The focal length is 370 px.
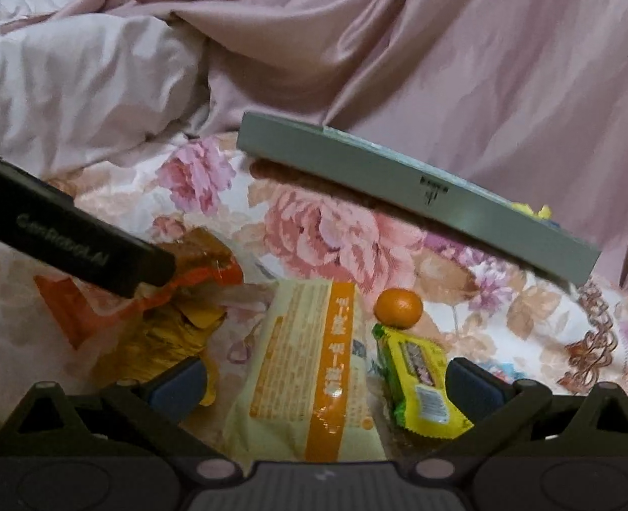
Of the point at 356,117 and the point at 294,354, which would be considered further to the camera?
the point at 356,117

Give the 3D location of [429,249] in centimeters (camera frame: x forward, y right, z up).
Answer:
(30.8, 9.8, 0.5)

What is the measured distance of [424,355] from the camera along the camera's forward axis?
0.780 feet

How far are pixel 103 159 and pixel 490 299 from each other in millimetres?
411

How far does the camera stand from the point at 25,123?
0.807 ft

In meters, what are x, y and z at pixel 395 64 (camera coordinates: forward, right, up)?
(0.534, 0.128, 0.307)

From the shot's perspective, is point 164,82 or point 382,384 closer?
point 382,384

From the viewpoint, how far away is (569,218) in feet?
1.791

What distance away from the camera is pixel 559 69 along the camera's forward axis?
0.439m

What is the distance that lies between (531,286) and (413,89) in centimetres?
43.0

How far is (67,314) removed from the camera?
0.164m

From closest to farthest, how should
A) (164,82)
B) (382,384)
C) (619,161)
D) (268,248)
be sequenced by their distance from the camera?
(382,384) → (268,248) → (164,82) → (619,161)

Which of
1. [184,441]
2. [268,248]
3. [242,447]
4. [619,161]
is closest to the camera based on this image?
[184,441]

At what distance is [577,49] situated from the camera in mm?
410

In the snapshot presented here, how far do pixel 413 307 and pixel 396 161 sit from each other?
0.118 meters

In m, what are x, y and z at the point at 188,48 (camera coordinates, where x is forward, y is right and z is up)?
(0.398, -0.159, 0.261)

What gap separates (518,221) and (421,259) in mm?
91

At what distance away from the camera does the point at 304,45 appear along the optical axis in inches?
17.23

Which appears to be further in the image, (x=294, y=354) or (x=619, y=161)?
(x=619, y=161)

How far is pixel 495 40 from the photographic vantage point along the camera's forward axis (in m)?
0.507

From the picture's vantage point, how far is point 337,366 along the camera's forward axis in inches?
6.34
